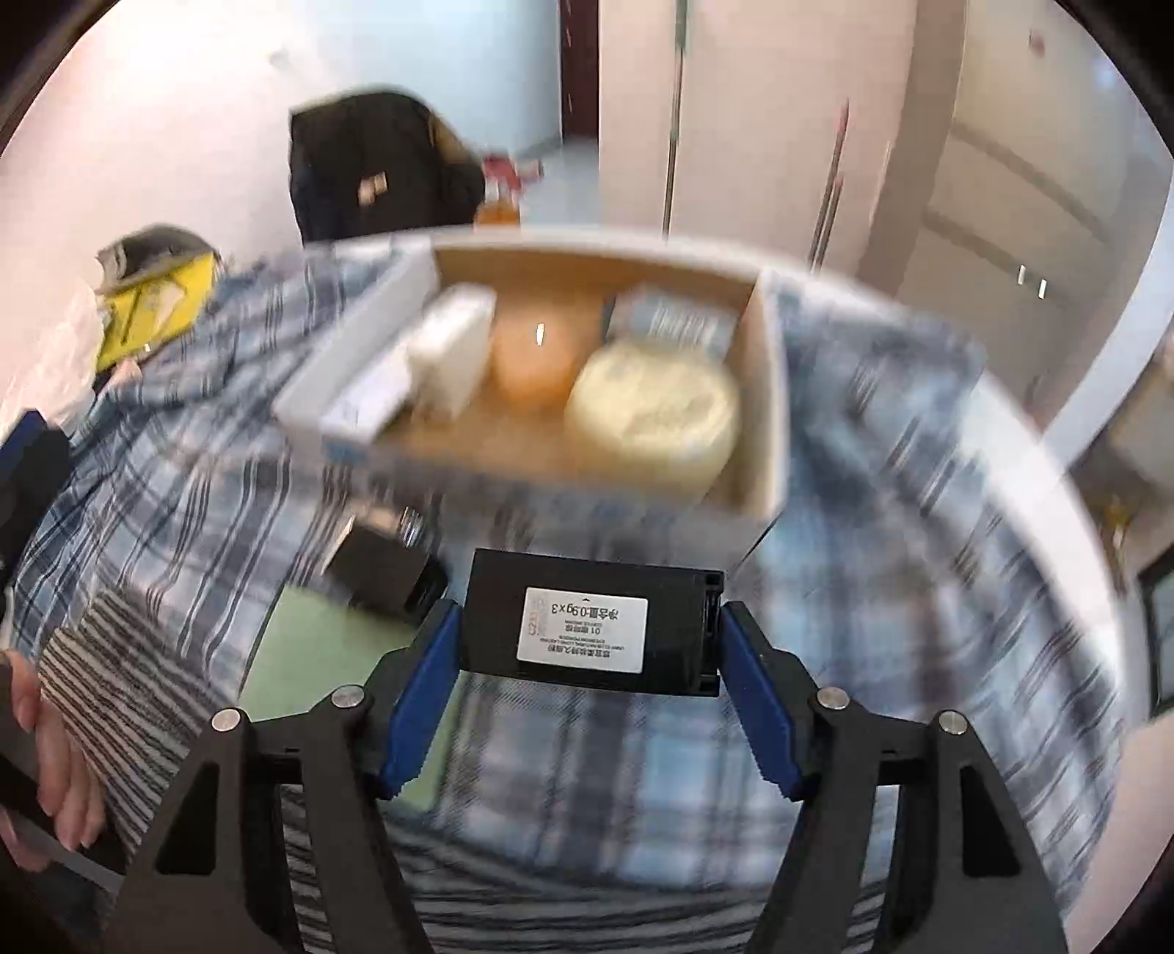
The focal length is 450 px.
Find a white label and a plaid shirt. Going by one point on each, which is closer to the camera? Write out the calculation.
White label: pixel (580, 630), depth ≈ 10.8 cm
Plaid shirt: pixel (890, 574), depth ≈ 17.5 cm
Comparison: 10.8 < 17.5
Closer: white label
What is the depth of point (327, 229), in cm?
110.5
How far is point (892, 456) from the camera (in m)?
0.197
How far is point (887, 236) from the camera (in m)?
0.901
